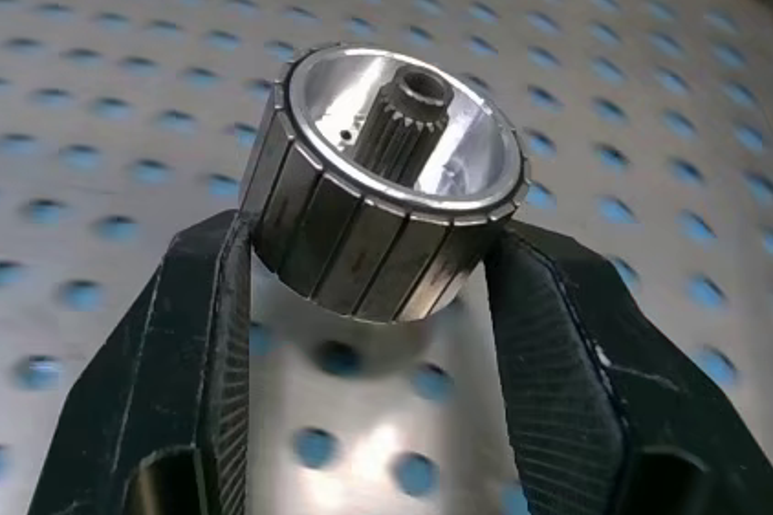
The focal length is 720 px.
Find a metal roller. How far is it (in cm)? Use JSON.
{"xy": [433, 173], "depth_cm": 10.1}
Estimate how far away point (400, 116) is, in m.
0.093
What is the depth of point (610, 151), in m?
0.148
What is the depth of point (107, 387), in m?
0.065
